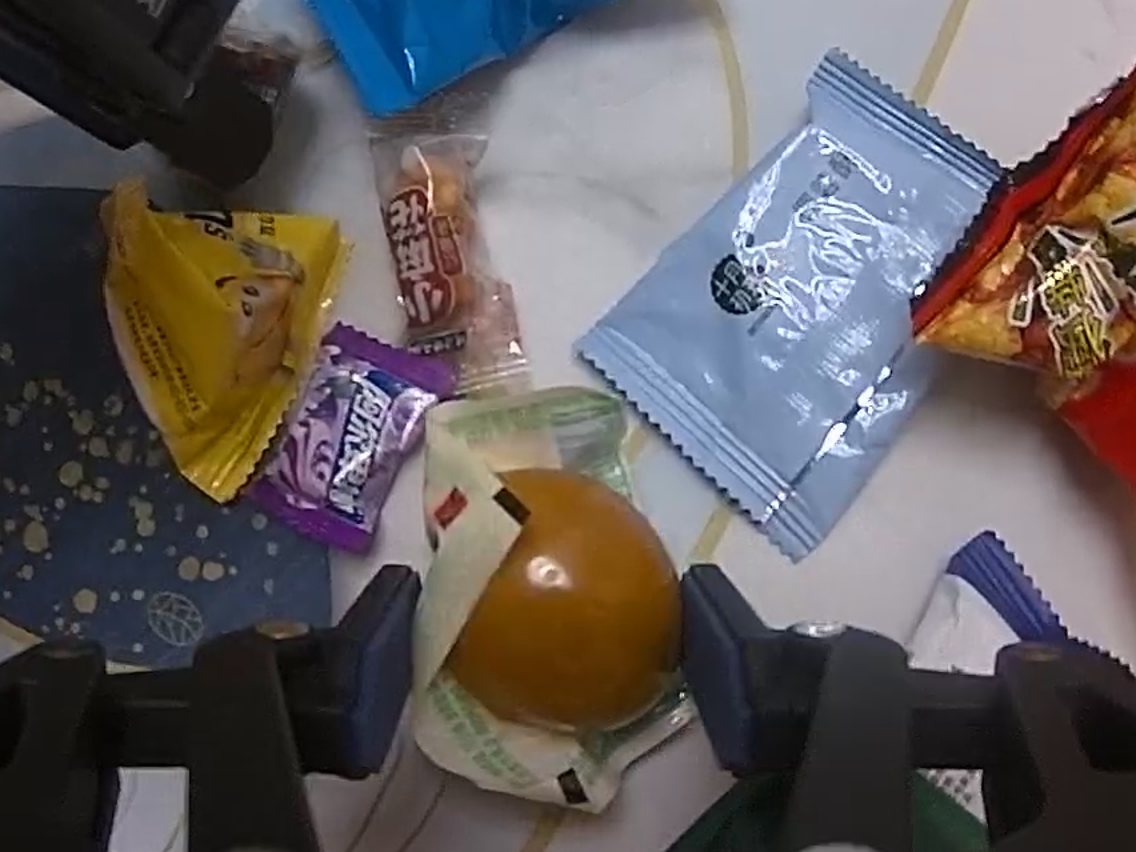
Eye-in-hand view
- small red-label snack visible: Yes.
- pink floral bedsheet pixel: No pink floral bedsheet visible.
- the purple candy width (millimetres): 25
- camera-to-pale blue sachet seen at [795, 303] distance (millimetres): 185
